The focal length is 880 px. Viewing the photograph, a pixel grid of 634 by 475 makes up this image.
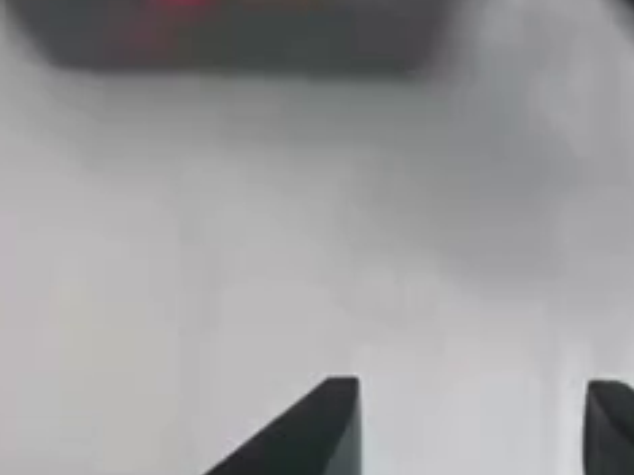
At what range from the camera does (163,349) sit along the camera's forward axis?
32.4cm

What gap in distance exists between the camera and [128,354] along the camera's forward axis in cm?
32.4

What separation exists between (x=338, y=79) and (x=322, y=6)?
0.053m

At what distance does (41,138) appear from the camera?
1.167 ft

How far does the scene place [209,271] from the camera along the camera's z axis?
1.095 ft

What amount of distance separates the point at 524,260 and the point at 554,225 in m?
0.019

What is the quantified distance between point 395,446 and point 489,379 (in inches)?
1.67

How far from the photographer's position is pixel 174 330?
12.86 inches

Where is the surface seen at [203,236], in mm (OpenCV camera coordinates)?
(-42, 0, 339)

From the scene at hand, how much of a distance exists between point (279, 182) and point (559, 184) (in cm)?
11.0

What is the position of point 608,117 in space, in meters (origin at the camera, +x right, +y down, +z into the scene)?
(0.119, -0.049, 0.348)

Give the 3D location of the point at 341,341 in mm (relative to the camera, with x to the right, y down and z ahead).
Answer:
(10, 38, 323)

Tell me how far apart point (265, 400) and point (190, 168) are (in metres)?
0.096

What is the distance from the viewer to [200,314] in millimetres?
328

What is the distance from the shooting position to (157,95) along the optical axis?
1.179 ft

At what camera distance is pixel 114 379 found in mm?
321

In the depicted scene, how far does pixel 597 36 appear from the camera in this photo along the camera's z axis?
360mm
